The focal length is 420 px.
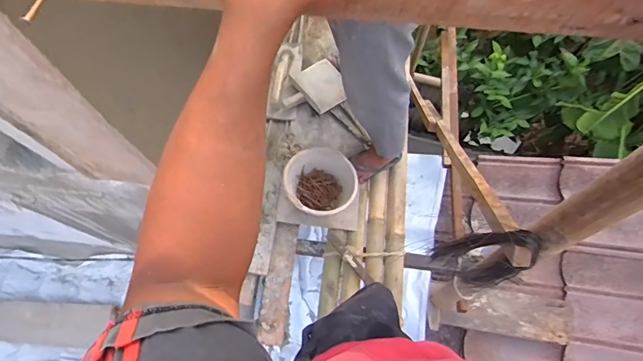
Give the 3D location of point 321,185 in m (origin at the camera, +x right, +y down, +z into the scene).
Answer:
(0.001, 0.018, 1.590)

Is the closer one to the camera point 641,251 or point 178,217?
point 178,217

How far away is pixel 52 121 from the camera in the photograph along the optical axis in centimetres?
77.0

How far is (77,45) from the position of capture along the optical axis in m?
0.727

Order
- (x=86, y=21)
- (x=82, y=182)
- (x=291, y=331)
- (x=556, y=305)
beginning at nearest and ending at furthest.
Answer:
(x=86, y=21), (x=82, y=182), (x=556, y=305), (x=291, y=331)

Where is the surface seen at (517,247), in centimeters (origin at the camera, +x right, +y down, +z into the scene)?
(45.6, 15.7, 97.0)

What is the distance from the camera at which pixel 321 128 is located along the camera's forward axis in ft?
5.857

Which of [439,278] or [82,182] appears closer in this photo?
[82,182]

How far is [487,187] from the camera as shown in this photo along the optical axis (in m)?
1.281

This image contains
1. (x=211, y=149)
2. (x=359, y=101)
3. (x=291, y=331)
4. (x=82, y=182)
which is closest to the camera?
(x=211, y=149)

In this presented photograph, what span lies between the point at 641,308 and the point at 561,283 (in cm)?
31.5

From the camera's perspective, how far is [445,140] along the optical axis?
173.0cm

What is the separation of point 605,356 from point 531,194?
79.2 cm

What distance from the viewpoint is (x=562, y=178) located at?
2158 mm

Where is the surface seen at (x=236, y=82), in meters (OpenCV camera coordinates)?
(-0.056, -0.066, 0.279)

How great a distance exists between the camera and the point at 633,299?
6.009 ft

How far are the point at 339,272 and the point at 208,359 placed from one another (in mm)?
1286

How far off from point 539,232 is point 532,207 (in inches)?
54.32

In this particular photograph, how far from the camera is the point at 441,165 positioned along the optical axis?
2.189 meters

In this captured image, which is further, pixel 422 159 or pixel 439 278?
pixel 422 159

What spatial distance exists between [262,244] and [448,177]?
3.562ft

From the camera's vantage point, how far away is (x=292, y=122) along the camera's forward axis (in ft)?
5.723

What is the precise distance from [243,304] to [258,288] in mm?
77
